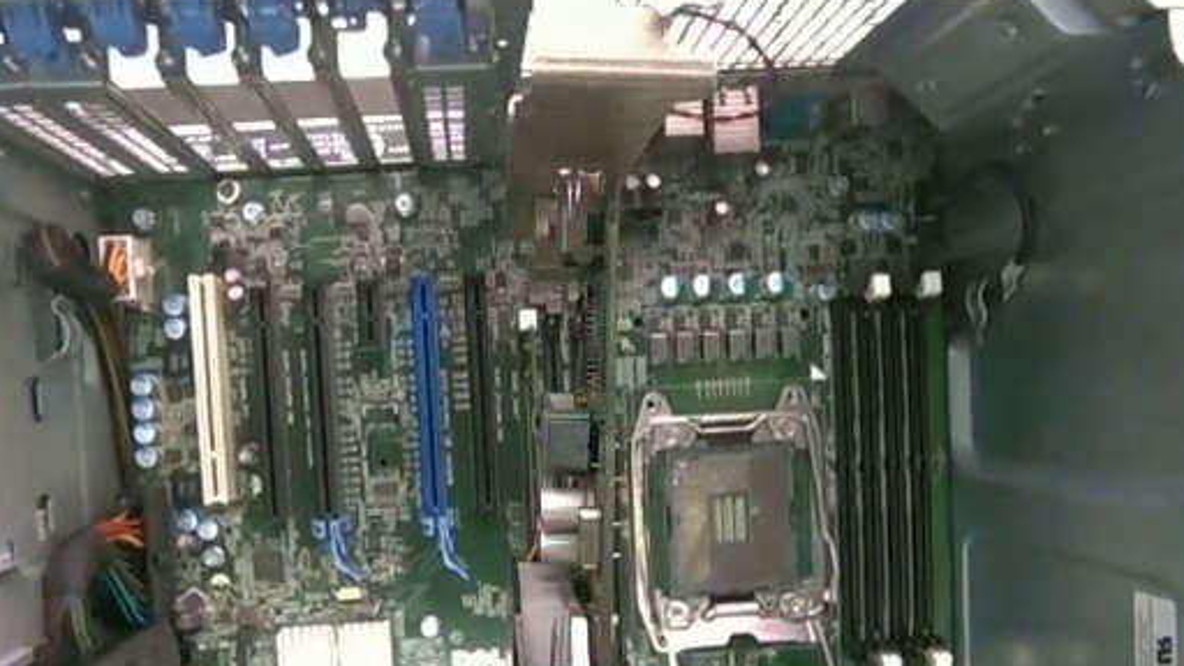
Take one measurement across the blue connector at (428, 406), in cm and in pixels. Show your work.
Real size ≈ 11.2 cm
Edge pixels: (413, 277), (447, 571)
Apparent size = √((447 - 413)² + (571 - 277)²) = 296 px
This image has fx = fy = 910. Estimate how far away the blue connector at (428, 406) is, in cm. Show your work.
Distance from the camera = focal length · real size / apparent size = 910 · 11.2 / 296 = 34.4 cm
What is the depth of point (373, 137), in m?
0.311
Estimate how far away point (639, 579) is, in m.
0.361
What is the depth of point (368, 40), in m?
0.244
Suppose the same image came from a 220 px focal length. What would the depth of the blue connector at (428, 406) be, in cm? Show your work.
Distance from the camera = focal length · real size / apparent size = 220 · 11.2 / 296 = 8.3 cm
